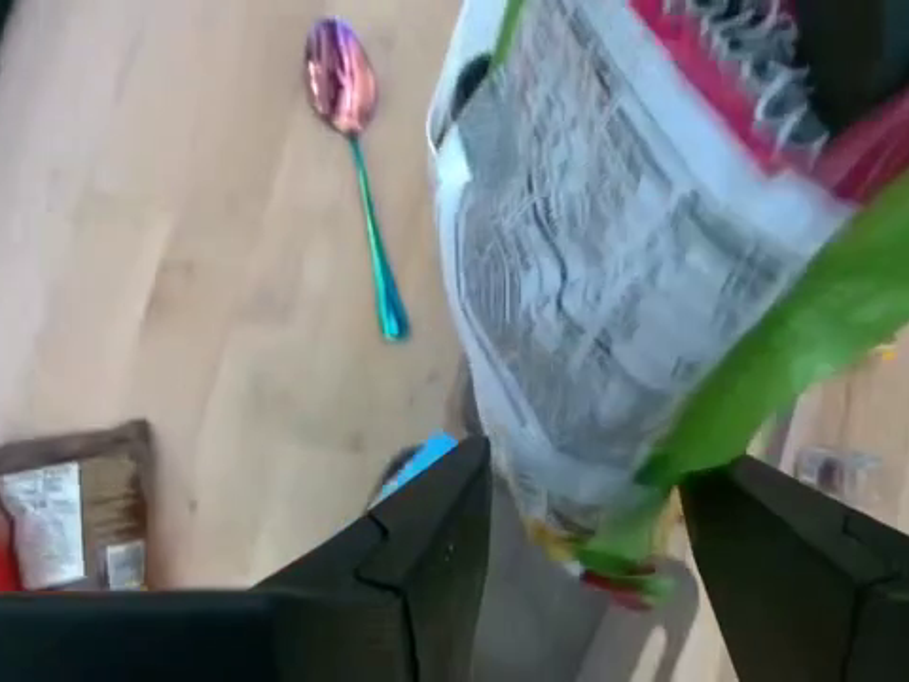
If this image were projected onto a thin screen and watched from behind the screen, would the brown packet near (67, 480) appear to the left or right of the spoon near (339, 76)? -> right
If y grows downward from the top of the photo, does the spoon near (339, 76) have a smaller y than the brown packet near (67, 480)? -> yes
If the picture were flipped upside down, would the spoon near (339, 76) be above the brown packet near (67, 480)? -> no
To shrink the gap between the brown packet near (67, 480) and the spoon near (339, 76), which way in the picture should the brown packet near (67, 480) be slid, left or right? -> right
